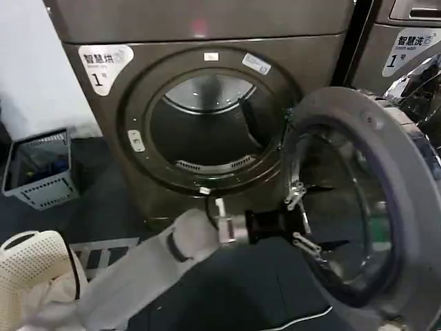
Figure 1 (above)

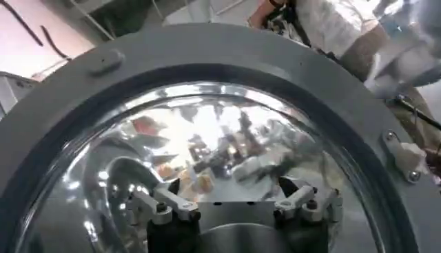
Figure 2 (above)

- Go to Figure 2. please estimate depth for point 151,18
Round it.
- about 5.1 m
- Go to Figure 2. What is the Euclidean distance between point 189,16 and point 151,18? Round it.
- about 0.9 m
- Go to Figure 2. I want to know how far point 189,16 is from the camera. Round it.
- about 5.1 m
